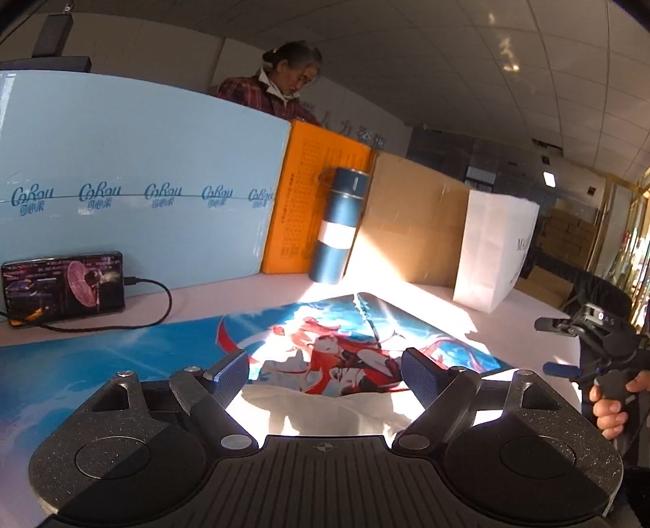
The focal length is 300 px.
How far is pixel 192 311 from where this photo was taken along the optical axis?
361 millimetres

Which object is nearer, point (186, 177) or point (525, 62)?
point (186, 177)

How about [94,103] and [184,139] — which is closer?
[94,103]

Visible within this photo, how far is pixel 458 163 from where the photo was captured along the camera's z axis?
5.145 meters

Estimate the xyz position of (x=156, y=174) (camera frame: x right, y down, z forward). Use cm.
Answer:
(-20.7, -12.7, 31.3)

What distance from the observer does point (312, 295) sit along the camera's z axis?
51.3cm

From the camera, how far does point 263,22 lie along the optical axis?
7.944ft

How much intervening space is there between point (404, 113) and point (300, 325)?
5568 mm

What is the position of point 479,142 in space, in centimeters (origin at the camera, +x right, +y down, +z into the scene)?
(291.7, -259.3, 483.5)

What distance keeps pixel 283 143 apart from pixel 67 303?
399 millimetres

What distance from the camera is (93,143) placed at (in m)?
0.230

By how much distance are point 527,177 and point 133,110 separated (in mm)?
6176

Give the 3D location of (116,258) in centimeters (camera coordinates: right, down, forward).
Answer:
(-24.3, -2.3, 29.1)

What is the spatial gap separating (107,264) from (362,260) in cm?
49.7

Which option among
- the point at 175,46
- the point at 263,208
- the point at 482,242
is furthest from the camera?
the point at 175,46

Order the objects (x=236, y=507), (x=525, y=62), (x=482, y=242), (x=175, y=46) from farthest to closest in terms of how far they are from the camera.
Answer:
(x=175, y=46)
(x=525, y=62)
(x=482, y=242)
(x=236, y=507)

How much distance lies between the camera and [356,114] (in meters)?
4.663

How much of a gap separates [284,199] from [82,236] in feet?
1.117

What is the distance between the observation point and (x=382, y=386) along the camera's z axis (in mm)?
307

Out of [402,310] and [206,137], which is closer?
[206,137]

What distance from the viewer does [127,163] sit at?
0.904ft

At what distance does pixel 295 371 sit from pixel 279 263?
293 millimetres

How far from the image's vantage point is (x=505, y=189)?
4889 mm
